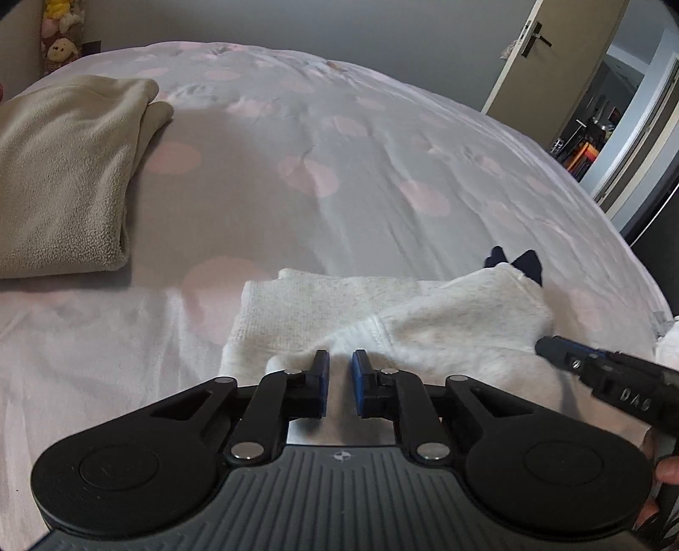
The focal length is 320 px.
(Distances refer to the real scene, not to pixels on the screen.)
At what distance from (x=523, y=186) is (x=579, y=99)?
77.09 inches

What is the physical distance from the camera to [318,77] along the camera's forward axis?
613 mm

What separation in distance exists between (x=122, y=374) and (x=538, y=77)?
7.146ft

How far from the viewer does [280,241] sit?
257 millimetres

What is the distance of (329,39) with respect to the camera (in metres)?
1.27

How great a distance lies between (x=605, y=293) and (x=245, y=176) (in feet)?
1.90

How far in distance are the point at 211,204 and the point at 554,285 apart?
1.382 feet

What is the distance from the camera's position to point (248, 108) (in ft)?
1.32

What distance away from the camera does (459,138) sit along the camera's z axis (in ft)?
1.98

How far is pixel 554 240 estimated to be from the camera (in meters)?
0.44

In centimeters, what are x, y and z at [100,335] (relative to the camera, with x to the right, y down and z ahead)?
(-15.6, 3.4, 15.9)

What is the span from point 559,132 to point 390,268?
2.36m

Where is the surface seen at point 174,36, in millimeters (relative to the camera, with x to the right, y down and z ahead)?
(-870, -1289, 1093)

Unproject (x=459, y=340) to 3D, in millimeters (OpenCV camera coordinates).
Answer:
(64, 32, 162)

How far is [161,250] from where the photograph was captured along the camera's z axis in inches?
8.34

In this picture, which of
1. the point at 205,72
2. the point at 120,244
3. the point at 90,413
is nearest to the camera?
the point at 90,413

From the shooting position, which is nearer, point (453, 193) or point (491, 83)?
point (453, 193)

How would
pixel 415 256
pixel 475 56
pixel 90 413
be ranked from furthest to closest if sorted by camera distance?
pixel 475 56 > pixel 415 256 > pixel 90 413

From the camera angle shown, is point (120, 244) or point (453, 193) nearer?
point (120, 244)

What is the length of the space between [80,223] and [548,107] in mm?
2332

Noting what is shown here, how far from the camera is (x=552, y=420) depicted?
0.06 meters

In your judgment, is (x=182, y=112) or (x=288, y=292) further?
(x=182, y=112)

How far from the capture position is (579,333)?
308 mm
